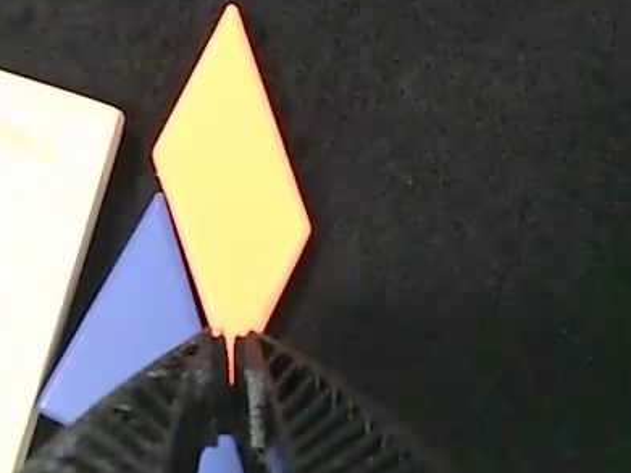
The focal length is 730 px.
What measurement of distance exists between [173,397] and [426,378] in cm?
6.8

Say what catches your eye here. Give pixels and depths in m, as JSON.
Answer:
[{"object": "purple-blue triangle", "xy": [126, 322], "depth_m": 0.147}, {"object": "orange parallelogram", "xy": [233, 186], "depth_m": 0.150}]

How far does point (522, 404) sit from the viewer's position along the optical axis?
163 millimetres

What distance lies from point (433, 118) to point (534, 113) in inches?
0.92

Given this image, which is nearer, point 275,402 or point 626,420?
point 275,402

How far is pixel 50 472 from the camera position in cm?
9.3

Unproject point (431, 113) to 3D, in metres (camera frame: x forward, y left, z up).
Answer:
(0.163, -0.026, 0.027)

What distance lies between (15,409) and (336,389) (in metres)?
0.071

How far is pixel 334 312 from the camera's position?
15.8cm

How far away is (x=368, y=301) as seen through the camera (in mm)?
159

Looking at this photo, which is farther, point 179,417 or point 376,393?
point 376,393

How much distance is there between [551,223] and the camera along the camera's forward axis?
0.166 meters

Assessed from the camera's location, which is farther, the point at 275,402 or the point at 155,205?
the point at 155,205

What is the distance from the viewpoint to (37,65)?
0.152m

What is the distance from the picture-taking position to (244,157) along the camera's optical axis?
15.2cm

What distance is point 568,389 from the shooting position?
0.164 meters

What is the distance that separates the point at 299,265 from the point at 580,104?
73 millimetres

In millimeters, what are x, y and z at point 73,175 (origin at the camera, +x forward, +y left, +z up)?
(149, 50, 13)
